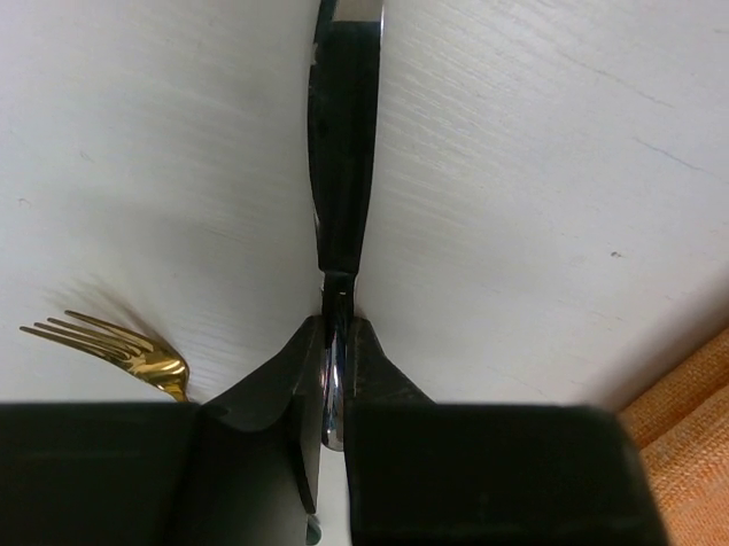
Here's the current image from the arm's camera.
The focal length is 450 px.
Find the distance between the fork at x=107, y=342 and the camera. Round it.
Approximately 0.15 meters
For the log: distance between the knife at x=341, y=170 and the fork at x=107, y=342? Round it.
Approximately 0.10 meters
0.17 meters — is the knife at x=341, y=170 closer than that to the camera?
Yes
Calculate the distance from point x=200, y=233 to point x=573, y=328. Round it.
Approximately 0.12 meters
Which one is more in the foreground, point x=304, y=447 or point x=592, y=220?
Point x=304, y=447
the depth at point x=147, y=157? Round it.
Approximately 0.11 meters
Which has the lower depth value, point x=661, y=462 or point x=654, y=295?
Point x=661, y=462
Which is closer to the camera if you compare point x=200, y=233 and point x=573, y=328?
Point x=200, y=233
